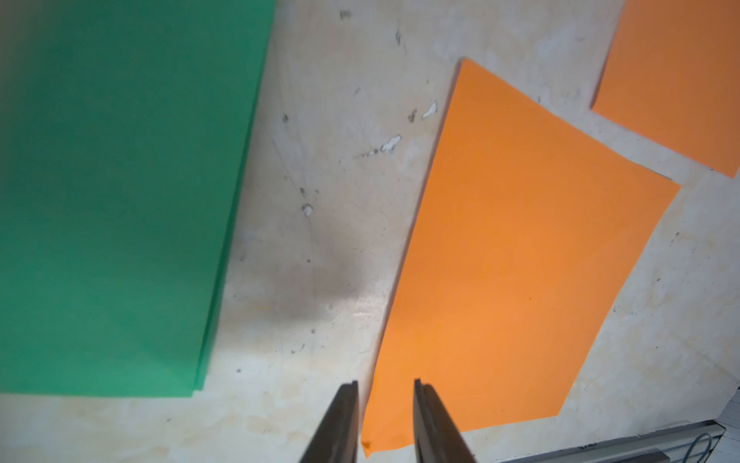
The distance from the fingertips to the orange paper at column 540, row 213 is 4.8 in.
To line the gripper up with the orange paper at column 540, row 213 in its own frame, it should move 3.5 in right and 1.5 in up.
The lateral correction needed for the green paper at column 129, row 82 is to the left.
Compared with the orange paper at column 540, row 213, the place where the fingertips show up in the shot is lower.
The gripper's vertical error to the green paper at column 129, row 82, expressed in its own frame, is 3.7 in up.
